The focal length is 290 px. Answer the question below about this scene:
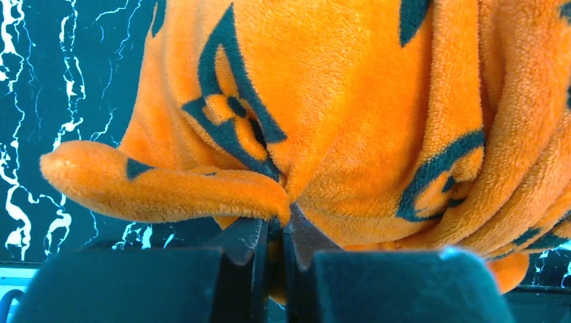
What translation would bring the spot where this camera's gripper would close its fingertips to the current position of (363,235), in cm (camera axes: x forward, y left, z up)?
(0.1, -4.5, -1.9)

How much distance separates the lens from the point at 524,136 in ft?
0.37

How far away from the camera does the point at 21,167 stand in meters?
0.29

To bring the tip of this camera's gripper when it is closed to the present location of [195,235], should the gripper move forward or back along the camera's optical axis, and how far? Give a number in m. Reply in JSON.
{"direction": "forward", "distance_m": 0.161}

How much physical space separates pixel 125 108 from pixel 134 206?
24.5cm

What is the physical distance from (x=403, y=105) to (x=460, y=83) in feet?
0.07

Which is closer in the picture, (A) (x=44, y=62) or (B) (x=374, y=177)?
(B) (x=374, y=177)

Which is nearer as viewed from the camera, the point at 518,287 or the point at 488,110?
the point at 488,110

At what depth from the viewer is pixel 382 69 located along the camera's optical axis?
0.382ft

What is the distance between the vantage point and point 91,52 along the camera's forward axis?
29.5 centimetres

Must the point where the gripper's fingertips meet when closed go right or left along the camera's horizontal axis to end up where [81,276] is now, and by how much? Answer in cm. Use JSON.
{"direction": "left", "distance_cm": 2.0}

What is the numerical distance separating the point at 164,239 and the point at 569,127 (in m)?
0.32

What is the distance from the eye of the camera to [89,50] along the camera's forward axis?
295 mm

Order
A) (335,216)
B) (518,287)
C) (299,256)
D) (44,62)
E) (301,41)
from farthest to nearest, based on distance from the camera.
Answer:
1. (518,287)
2. (44,62)
3. (335,216)
4. (301,41)
5. (299,256)

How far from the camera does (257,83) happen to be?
11.5 centimetres

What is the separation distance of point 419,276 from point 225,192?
0.08m

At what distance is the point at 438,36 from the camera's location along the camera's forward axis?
0.11 metres

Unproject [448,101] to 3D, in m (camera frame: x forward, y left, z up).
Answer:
(0.113, -0.066, 0.025)

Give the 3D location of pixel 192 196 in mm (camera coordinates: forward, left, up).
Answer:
(99, 30, -11)

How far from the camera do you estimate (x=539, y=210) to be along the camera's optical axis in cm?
12.4

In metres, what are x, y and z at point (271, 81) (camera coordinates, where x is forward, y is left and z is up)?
(0.115, 0.004, 0.033)

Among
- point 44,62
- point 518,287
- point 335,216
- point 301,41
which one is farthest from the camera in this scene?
point 518,287

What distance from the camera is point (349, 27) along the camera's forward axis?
0.359 ft

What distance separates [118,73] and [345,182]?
278 millimetres

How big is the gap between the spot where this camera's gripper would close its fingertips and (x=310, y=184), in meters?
0.03

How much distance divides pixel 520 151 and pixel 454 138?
0.087 feet

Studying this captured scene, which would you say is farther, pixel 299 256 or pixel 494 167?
pixel 494 167
